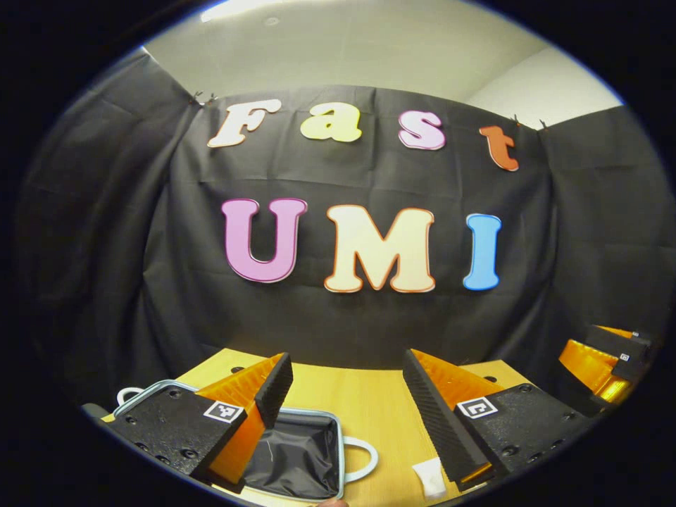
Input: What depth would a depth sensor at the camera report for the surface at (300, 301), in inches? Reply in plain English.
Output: Maybe 28.9 inches.
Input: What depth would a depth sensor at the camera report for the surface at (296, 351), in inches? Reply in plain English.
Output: Maybe 29.7 inches.
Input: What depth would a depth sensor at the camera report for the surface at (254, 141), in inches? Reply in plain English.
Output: Maybe 29.1 inches.
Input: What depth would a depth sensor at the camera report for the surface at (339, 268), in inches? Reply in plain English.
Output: Maybe 28.2 inches.
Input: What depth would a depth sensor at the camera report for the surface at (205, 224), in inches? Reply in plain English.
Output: Maybe 29.4 inches.
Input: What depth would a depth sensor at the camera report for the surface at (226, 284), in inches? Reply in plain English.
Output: Maybe 29.6 inches.
